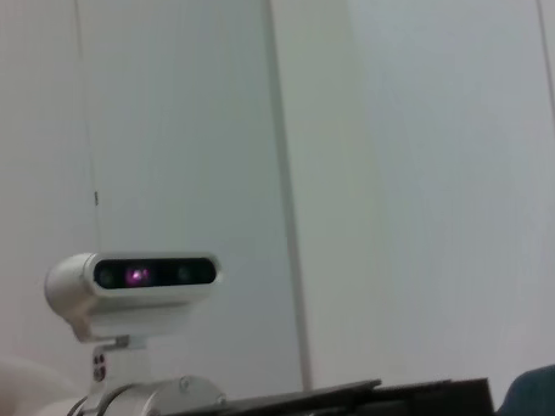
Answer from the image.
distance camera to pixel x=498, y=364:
81.6 cm.
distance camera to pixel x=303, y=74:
127.8 cm.
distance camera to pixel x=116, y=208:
135.7 cm.
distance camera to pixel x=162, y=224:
137.2 cm.
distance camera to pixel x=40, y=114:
133.8 cm.
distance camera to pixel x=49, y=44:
134.6 cm.
